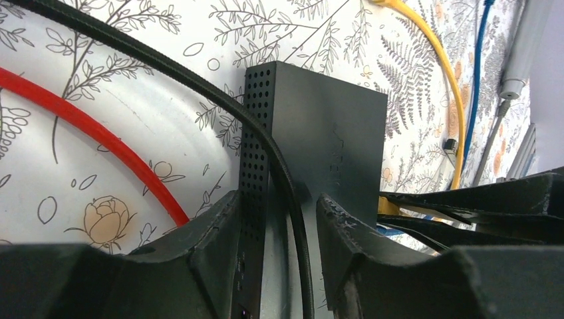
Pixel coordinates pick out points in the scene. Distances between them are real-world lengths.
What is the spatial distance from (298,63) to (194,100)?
0.238 feet

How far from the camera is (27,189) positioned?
98 mm

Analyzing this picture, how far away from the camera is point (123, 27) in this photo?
11.2cm

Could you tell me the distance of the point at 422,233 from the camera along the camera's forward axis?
0.645ft

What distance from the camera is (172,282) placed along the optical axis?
5.6 cm

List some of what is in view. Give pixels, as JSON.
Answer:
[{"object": "black cable", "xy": [201, 90]}]

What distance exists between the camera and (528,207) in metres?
0.14

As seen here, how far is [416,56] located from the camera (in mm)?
268

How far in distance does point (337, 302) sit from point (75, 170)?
0.11 m

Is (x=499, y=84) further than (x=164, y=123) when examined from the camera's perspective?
Yes

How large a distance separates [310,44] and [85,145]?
0.14 m

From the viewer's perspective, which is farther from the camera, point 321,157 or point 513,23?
point 513,23

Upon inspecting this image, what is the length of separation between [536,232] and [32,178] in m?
0.22

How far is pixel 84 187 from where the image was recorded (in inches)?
4.30

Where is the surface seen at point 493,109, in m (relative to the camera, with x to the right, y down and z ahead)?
(0.330, -0.083, 0.445)

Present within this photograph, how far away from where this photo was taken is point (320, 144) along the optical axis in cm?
15.3

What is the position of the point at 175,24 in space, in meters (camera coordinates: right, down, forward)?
(-0.047, -0.061, 0.125)

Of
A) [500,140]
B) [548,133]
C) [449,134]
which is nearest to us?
[449,134]
